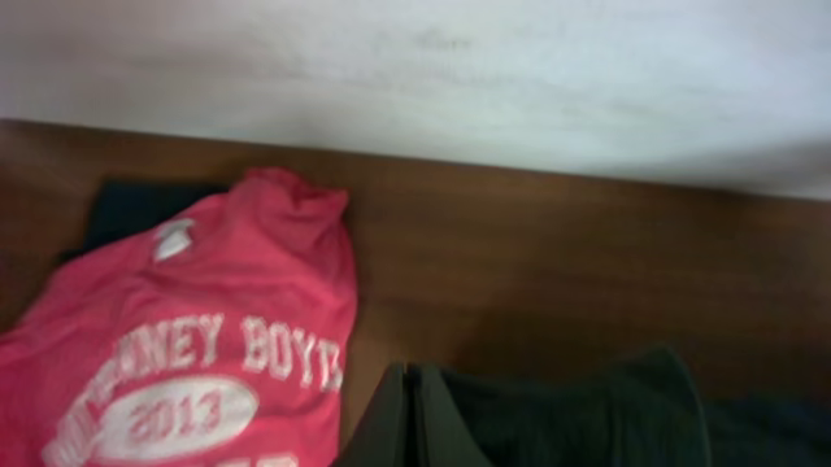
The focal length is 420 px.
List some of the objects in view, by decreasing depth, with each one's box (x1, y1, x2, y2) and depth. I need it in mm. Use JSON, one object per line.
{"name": "black cloth", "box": [60, 180, 229, 262], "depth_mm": 422}
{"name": "red t-shirt", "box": [0, 169, 356, 467], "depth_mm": 369}

